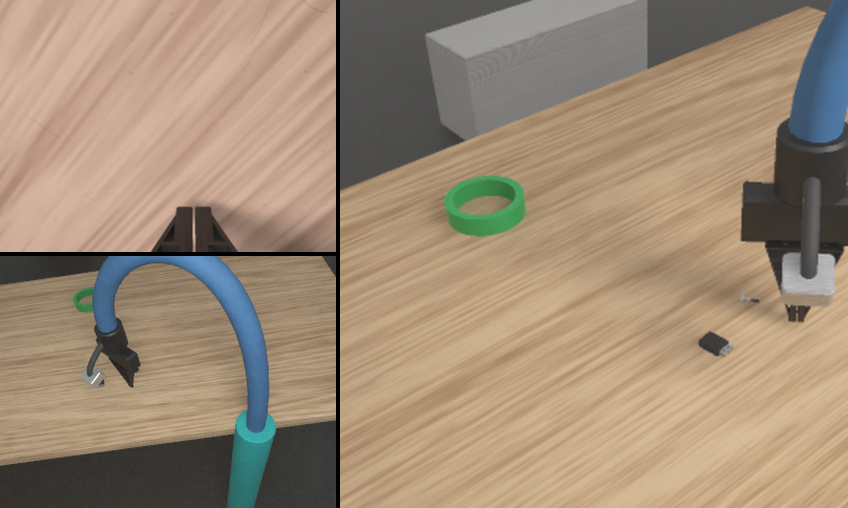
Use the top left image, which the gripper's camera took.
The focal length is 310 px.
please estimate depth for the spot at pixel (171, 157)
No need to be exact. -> 13 centimetres.
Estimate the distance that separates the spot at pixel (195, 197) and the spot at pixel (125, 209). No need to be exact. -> 3 centimetres.
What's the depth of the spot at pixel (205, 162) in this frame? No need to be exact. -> 13 centimetres.
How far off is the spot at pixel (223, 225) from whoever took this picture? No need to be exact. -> 14 centimetres.
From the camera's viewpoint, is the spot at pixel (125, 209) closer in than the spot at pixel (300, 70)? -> No.
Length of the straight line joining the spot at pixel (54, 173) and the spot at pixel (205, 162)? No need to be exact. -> 7 centimetres.
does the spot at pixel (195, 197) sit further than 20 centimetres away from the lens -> No.
